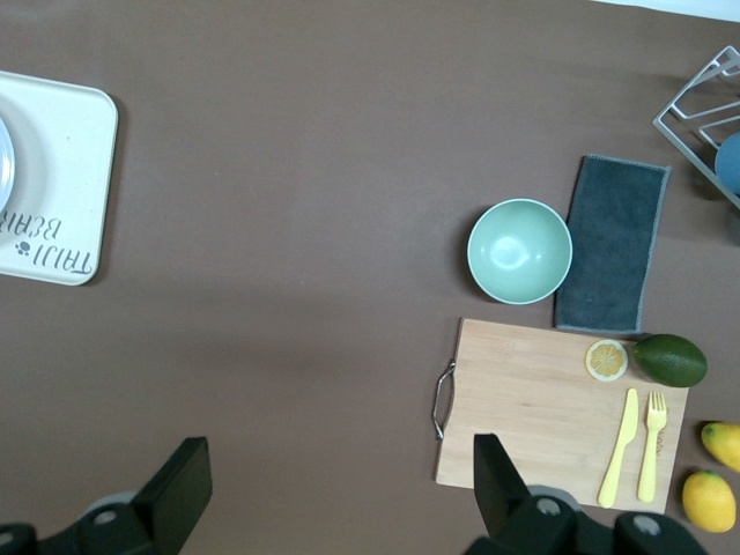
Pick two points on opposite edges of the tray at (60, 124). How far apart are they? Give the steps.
True span ≈ 26.8 cm
Edges: (58, 82), (58, 282)
Span in the image = 282 - 82 = 200 px
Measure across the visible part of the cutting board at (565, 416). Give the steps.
True span ≈ 32.5 cm
Edges: (452, 400), (679, 433)
Span in the image = sqrt((679 - 452)^2 + (433 - 400)^2) = 229 px
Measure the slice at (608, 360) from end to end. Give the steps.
True span ≈ 5.8 cm
Edges: (585, 360), (627, 360)
Span in the image = 627 - 585 = 42 px
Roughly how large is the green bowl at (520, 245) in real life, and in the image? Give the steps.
True span ≈ 13.4 cm
Edges: (519, 199), (519, 303)
Span in the image = 303 - 199 = 104 px
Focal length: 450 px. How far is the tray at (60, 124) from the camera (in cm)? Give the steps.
Distance from the camera = focal length * true span / span in the image = 450 * 26.8 / 200 = 60.3 cm
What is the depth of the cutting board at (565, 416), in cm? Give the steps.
Distance from the camera = focal length * true span / span in the image = 450 * 32.5 / 229 = 63.9 cm
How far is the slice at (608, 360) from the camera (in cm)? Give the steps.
Distance from the camera = focal length * true span / span in the image = 450 * 5.8 / 42 = 62.1 cm
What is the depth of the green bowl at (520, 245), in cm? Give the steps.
Distance from the camera = focal length * true span / span in the image = 450 * 13.4 / 104 = 58.0 cm
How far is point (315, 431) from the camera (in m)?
0.63
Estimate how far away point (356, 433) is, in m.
0.63
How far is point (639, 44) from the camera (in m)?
0.60
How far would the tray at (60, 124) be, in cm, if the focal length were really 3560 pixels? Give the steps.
Distance from the camera = focal length * true span / span in the image = 3560 * 26.8 / 200 = 477.0 cm
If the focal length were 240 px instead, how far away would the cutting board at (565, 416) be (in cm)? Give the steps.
Distance from the camera = focal length * true span / span in the image = 240 * 32.5 / 229 = 34.1 cm
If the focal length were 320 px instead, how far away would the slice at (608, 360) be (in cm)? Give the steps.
Distance from the camera = focal length * true span / span in the image = 320 * 5.8 / 42 = 44.2 cm
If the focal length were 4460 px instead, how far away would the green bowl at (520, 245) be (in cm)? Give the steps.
Distance from the camera = focal length * true span / span in the image = 4460 * 13.4 / 104 = 574.7 cm
